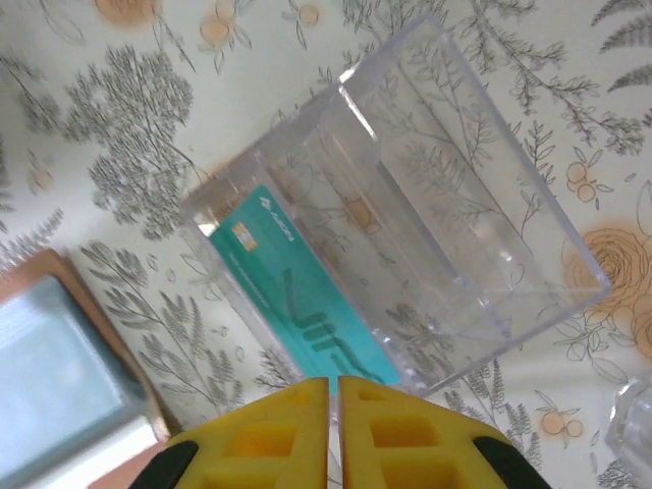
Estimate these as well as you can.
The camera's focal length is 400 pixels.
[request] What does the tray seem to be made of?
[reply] It looks like clear plastic.
[request] I'm trying to figure out if the spot at [289, 299] or the spot at [562, 296] is closer to the camera. Which?
[reply] The spot at [289, 299]
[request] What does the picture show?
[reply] A yellow gripper is over a clear compartmented tray holding a teal card, on a surface patterned with flowers and leaves, with a brown-edged object at the left.
[request] distance from camera to the teal card at pixel [302, 306], in centimeters?
[reply] 15.1 centimetres
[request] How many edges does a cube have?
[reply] A cube has 12 edges.
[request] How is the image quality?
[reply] Slightly soft and grainy, with even lighting.
